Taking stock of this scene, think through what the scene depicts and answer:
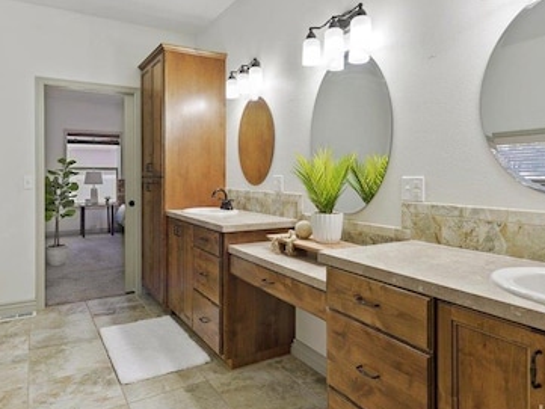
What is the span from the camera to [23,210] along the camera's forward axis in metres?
3.07

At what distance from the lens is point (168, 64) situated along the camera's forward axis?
2.94m

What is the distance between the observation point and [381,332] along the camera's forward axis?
129 cm

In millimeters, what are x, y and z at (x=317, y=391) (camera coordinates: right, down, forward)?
(235, 1040, 2189)

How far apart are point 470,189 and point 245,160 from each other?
182 cm

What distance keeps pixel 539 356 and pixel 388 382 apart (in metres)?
0.48

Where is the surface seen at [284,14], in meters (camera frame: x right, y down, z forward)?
(0.07, -1.39, 2.55)

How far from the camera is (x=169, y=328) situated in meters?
2.93

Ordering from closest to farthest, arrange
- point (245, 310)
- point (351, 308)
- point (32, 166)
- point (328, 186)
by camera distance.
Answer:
1. point (351, 308)
2. point (328, 186)
3. point (245, 310)
4. point (32, 166)

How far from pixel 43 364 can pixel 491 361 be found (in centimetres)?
250

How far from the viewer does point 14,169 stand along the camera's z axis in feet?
9.86

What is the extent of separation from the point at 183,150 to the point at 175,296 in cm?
123

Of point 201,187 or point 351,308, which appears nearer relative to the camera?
point 351,308

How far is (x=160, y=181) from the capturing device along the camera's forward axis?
312 cm

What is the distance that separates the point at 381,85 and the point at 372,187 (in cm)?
55

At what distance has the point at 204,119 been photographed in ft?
10.5

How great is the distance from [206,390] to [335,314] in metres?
1.11

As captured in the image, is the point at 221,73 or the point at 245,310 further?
the point at 221,73

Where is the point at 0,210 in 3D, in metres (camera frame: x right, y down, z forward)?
(-2.37, 0.04, 2.98)

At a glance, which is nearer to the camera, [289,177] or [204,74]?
[289,177]

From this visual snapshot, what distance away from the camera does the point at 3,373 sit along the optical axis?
2.20 meters

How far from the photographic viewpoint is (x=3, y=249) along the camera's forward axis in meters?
3.01

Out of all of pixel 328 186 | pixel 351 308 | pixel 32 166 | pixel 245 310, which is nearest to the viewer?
pixel 351 308
